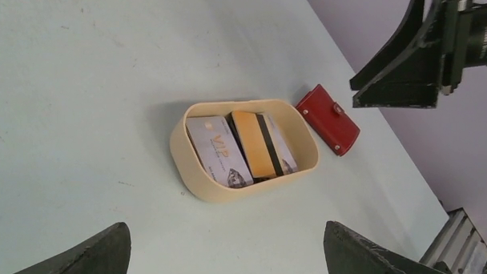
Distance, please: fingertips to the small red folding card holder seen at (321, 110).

roughly 43.0 cm

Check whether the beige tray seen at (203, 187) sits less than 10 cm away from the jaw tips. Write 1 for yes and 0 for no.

0

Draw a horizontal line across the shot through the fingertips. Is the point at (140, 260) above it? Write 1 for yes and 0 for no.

0

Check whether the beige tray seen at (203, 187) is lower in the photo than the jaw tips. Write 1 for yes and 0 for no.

0

